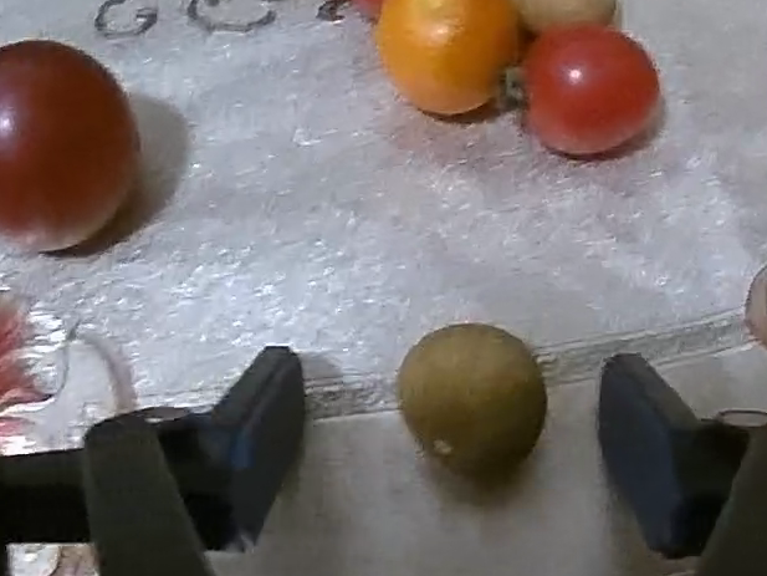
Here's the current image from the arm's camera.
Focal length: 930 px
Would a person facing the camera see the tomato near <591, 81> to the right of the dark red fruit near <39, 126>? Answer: no
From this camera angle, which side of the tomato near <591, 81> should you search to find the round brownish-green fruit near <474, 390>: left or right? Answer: left
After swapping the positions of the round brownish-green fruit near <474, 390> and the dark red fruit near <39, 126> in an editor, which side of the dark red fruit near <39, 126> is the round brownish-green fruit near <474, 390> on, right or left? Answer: left
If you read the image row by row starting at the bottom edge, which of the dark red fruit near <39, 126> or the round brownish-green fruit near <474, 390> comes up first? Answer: the round brownish-green fruit
